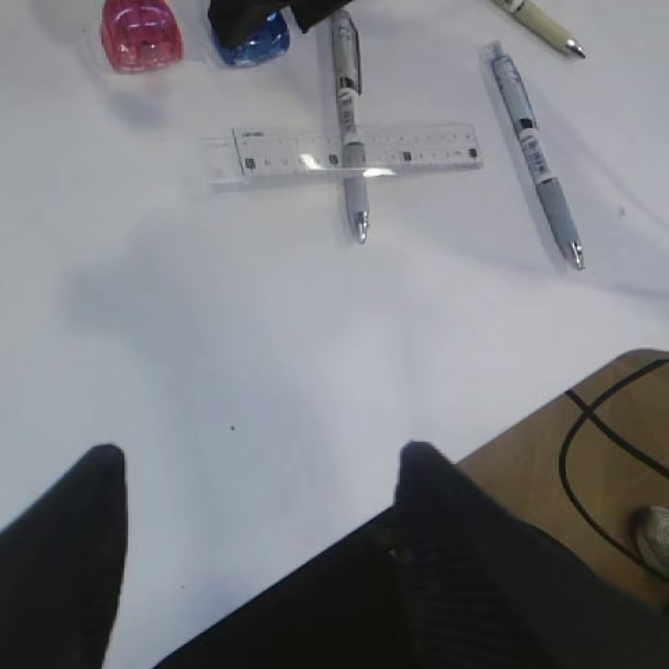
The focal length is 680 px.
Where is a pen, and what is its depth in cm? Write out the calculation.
Position in the image: (510, 84)
Opposite edges: (496, 43), (577, 267)
Apparent span = √((577 − 496)² + (267 − 43)²) = 238 px
Real span ≈ 14.8 cm
Depth = focal length × real span ÷ apparent span = 680 × 14.8 ÷ 238 = 42.3 cm
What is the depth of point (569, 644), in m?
0.065
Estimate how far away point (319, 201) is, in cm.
36.8
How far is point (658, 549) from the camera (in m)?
1.165
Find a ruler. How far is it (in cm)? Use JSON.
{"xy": [257, 154], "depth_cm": 34.5}
